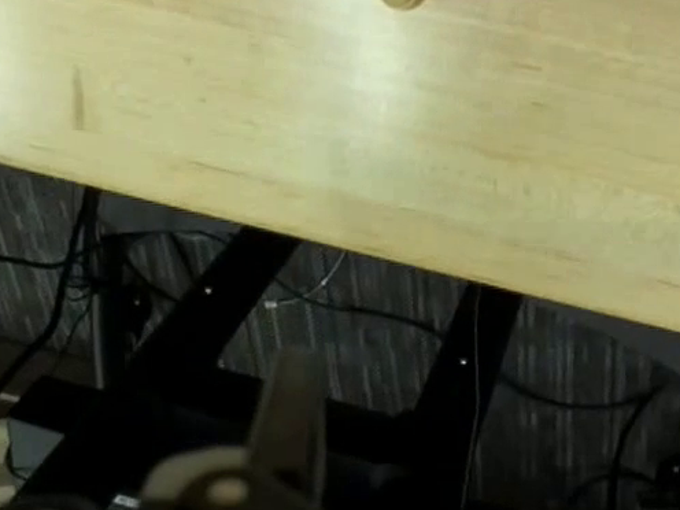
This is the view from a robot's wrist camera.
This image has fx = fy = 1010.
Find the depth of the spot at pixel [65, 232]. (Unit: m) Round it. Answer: 1.91 metres
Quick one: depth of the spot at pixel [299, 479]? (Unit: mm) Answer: 123 millimetres
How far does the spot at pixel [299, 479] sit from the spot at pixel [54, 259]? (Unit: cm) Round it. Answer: 192 centimetres
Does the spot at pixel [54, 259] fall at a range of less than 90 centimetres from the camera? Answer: No
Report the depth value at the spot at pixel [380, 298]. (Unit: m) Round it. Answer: 1.64 metres
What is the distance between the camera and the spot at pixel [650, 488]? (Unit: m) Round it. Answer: 1.74 metres
